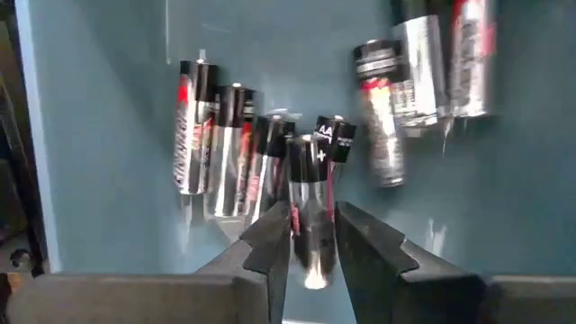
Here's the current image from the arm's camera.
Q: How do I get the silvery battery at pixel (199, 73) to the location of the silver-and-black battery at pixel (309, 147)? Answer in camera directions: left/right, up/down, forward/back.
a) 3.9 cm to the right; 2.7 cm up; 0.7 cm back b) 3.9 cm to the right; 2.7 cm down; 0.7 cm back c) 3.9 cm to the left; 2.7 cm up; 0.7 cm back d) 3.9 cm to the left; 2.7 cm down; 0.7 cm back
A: b) 3.9 cm to the right; 2.7 cm down; 0.7 cm back
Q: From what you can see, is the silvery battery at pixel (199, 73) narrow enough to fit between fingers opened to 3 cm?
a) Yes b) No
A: a) Yes
